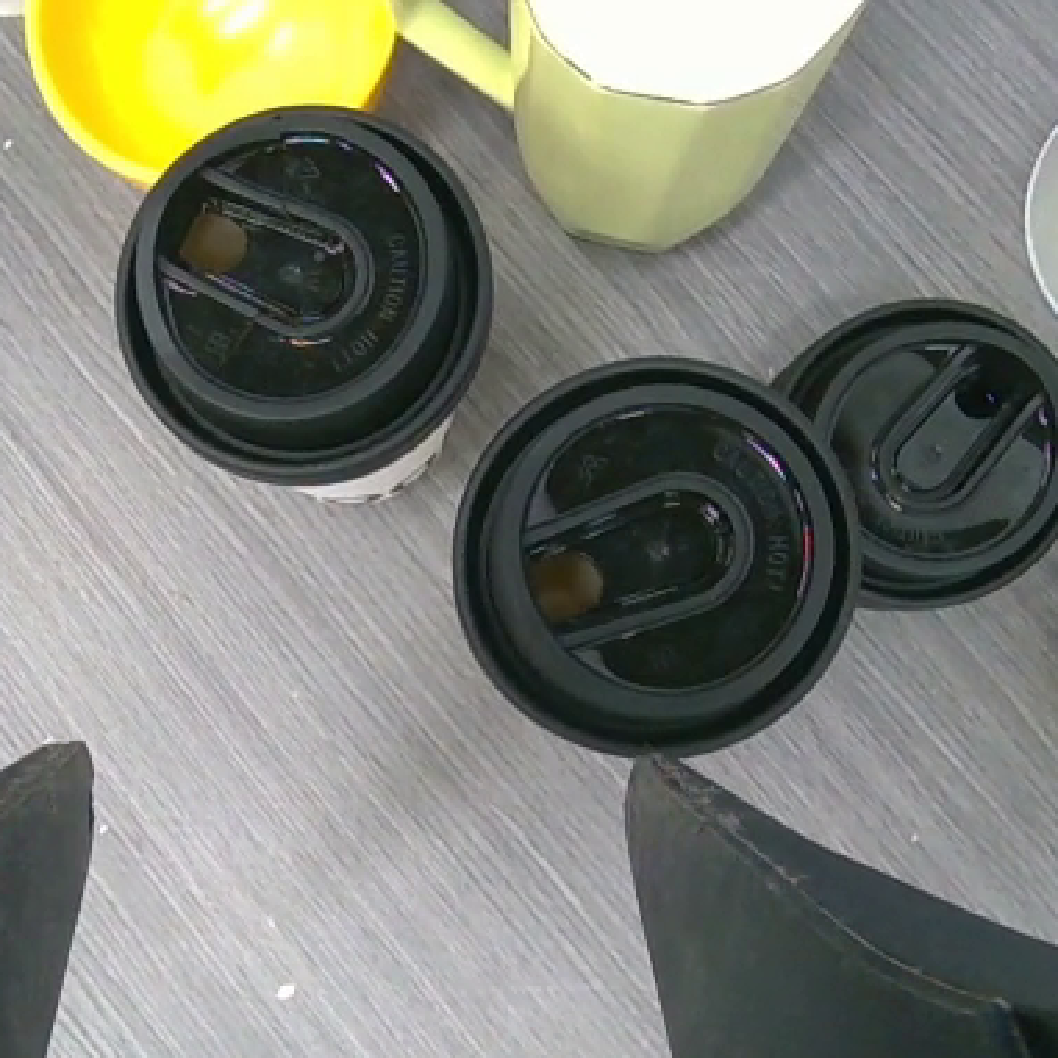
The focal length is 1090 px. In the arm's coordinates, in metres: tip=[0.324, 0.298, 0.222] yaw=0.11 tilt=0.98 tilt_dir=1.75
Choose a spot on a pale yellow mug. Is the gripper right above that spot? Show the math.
Pale yellow mug: pixel (656, 95)
Where the gripper would land: (422, 767)
Error right in the picture: about 0.057 m
Error up in the picture: about 0.153 m
Picture right, in the arm's axes = (cos(yaw), sin(yaw)) = (cos(0.11), sin(0.11)) = (0.994, 0.110)
Picture up, in the arm's axes = (-sin(yaw), cos(yaw)) = (-0.110, 0.994)
Move = error right * picture right + error up * picture up = 0.057 * (0.994, 0.110) + 0.153 * (-0.110, 0.994) = (0.040, 0.158) m
New position = tip + move = (0.324, 0.298) + (0.040, 0.158) = (0.364, 0.456) m
Length of the move = sqrt(0.040^2 + 0.158^2) = 0.163 m
Lined up (within 0.02 m)? 0.163 >= 0.02, so no
